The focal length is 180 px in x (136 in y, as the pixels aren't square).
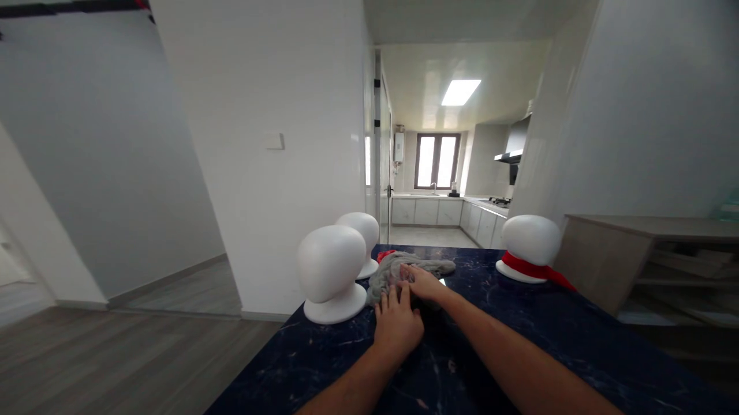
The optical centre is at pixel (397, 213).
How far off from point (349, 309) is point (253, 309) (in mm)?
1349

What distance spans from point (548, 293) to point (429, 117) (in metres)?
3.792

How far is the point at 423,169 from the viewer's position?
151.41 inches

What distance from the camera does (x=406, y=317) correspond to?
1.261 feet

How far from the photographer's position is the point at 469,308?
0.365m

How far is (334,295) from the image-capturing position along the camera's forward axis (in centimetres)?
40.7

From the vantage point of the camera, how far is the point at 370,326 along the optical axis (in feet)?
1.415

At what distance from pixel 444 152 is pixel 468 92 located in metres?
1.877

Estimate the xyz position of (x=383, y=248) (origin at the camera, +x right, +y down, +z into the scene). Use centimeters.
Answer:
(-9.4, 31.1, 121.9)

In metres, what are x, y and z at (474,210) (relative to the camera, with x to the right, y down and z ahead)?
(1.283, -0.046, 3.004)

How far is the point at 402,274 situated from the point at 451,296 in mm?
183

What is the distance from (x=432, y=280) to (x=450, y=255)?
0.400m

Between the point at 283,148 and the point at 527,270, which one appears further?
the point at 283,148

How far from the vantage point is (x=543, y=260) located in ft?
1.904

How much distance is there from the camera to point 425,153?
3.721 metres

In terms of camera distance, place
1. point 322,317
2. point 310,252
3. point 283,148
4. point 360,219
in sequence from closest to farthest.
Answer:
1. point 310,252
2. point 322,317
3. point 360,219
4. point 283,148

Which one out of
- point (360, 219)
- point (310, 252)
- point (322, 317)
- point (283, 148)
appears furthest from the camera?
point (283, 148)

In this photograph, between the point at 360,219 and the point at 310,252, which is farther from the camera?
the point at 360,219

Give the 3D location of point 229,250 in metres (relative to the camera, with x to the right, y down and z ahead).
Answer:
(-1.029, 0.304, 1.114)

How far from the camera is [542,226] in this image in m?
0.581

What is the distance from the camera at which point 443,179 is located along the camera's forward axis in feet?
12.734

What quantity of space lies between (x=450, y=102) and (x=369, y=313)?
253.4 cm
